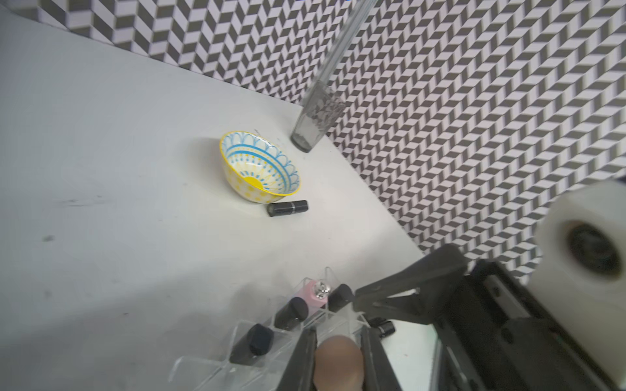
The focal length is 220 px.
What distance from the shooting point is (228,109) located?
1.506 feet

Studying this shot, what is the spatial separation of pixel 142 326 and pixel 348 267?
0.285 meters

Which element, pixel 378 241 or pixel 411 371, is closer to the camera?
pixel 411 371

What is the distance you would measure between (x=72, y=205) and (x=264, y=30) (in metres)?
0.506

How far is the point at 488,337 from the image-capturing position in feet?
0.453

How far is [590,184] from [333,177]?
1.931 ft

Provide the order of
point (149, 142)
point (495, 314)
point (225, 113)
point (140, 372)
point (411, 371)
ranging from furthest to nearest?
point (225, 113) → point (411, 371) → point (149, 142) → point (140, 372) → point (495, 314)

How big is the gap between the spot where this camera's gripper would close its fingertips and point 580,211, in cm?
10.5

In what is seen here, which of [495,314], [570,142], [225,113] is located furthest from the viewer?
[570,142]

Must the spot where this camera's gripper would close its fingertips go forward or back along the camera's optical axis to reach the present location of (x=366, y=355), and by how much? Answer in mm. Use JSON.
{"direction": "back", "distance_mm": 20}

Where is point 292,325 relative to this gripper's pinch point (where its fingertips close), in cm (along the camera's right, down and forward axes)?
(-3.4, 4.1, 9.1)

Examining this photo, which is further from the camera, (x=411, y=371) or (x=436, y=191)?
(x=436, y=191)

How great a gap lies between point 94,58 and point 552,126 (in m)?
0.868

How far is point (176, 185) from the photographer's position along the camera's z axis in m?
0.273

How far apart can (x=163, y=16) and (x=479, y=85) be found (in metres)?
0.687

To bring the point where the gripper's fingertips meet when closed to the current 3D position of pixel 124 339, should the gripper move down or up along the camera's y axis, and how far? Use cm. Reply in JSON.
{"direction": "down", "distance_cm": 4.2}

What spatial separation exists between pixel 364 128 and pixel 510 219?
1.552ft

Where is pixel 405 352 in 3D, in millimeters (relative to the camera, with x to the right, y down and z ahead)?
(116, 214, 353)

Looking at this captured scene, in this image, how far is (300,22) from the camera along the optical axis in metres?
0.556

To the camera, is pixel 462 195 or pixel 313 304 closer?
pixel 313 304

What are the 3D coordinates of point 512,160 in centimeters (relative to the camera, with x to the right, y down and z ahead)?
(45.2, -11.9, 55.2)

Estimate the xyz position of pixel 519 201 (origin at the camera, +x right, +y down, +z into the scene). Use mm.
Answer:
(478, -23, 562)

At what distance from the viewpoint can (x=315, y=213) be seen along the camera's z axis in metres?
0.432

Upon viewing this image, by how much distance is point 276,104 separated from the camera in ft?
2.134

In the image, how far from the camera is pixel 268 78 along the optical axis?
609mm

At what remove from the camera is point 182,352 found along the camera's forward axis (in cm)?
18.3

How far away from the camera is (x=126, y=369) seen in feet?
0.517
